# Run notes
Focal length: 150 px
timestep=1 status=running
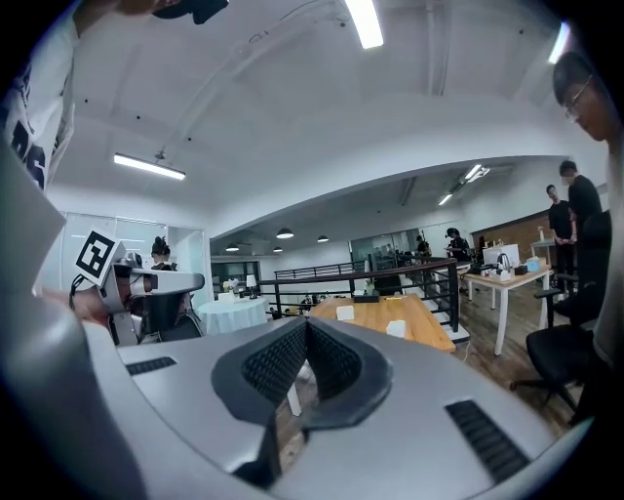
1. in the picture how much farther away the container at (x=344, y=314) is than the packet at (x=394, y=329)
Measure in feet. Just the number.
1.2
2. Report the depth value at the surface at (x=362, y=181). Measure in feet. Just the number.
6.0
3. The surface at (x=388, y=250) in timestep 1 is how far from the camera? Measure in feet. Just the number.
19.4
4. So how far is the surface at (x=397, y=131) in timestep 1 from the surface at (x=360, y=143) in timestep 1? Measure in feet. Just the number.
1.9
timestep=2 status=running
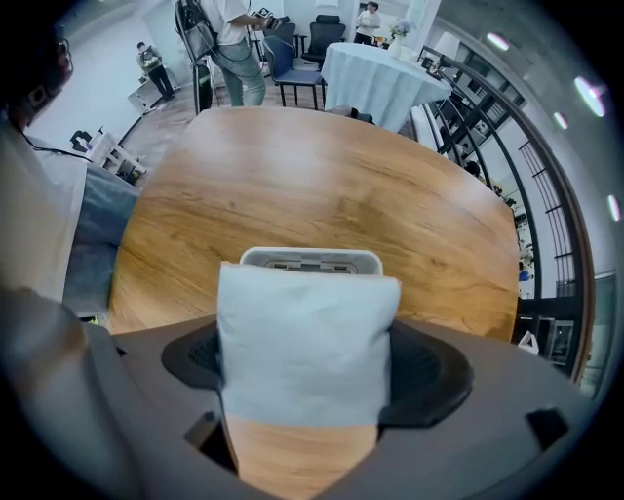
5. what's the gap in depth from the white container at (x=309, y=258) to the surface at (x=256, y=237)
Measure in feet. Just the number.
0.3
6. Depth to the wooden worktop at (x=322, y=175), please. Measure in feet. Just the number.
0.7
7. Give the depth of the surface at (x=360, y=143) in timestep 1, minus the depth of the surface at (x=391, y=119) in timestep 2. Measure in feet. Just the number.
3.6
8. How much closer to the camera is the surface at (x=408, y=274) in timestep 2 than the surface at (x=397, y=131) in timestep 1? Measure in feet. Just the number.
4.7
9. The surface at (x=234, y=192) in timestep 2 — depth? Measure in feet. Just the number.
0.7
